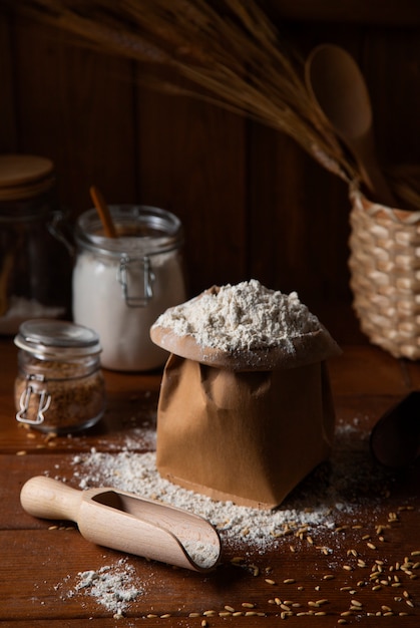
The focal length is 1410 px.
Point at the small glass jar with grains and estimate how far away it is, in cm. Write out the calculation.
Location: (58, 376)
Edge pixels: (51, 319), (66, 432)
Span in the image = √((66 - 51)² + (432 - 319)²) = 114 px
Real span ≈ 8.9 cm
Depth = focal length × real span / span in the image = 1410 × 8.9 / 114 = 110.1 cm
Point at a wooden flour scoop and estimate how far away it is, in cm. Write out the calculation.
Location: (126, 522)
Edge pixels: (22, 490), (219, 552)
Span in the image = √((219 - 22)² + (552 - 490)²) = 207 px
Real span ≈ 14.0 cm
Depth = focal length × real span / span in the image = 1410 × 14.0 / 207 = 95.4 cm
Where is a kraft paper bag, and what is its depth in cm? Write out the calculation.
Location: (243, 428)
Edge pixels: (158, 432), (333, 426)
Span in the image = √((333 - 158)² + (432 - 426)²) = 175 px
Real span ≈ 12.4 cm
Depth = focal length × real span / span in the image = 1410 × 12.4 / 175 = 99.9 cm
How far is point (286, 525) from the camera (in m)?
0.988
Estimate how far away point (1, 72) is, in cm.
126.3
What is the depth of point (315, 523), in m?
0.993
